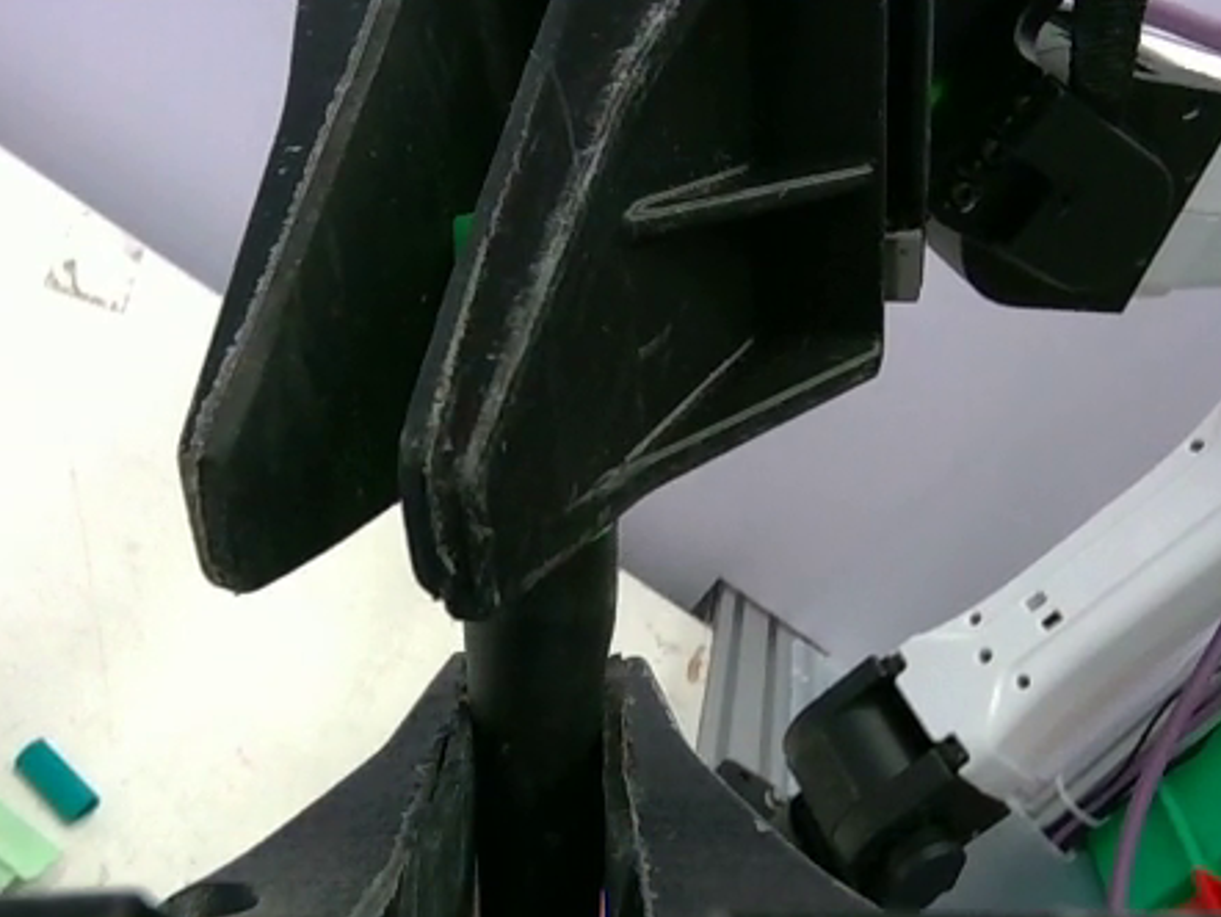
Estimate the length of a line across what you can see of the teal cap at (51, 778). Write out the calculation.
Real span ≈ 3.3 cm
Opposite edges: (22, 747), (86, 816)
Span in pixels = sqrt((86 - 22)^2 + (816 - 747)^2) = 94 px
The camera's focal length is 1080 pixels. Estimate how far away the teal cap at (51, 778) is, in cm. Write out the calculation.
Depth = focal length * real span / span in pixels = 1080 * 3.3 / 94 = 37.9 cm
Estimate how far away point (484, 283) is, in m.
0.082
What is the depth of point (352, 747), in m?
0.470
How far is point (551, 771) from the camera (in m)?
0.109
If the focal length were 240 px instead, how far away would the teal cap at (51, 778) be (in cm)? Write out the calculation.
Depth = focal length * real span / span in pixels = 240 * 3.3 / 94 = 8.4 cm
